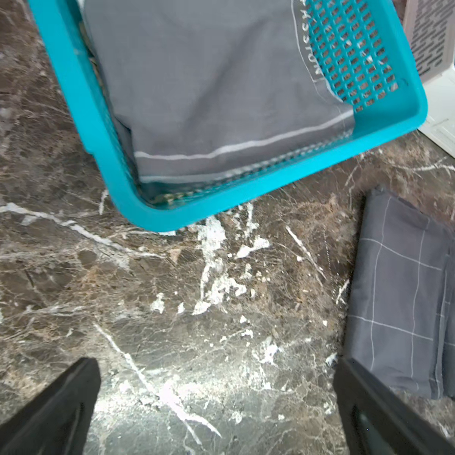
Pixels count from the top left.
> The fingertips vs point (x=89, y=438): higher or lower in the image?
higher
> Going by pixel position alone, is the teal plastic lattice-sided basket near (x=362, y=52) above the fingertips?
yes
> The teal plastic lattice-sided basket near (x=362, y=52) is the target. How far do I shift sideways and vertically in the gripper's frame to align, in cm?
16.8 cm to the right; 12.3 cm up
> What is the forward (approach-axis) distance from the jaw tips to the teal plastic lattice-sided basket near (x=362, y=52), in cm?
28.6 cm
